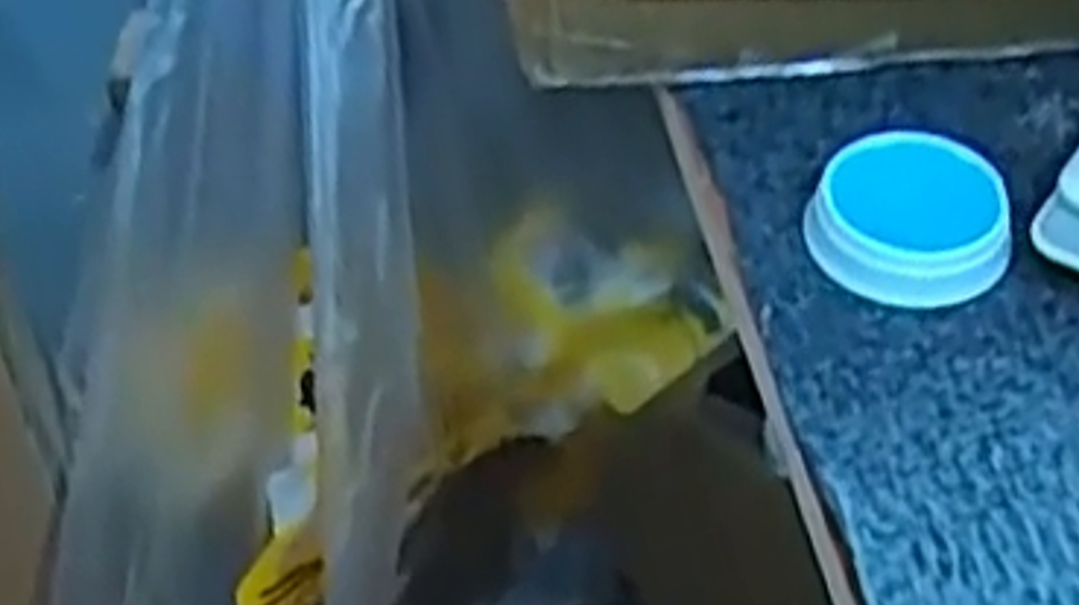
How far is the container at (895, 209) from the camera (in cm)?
53.4
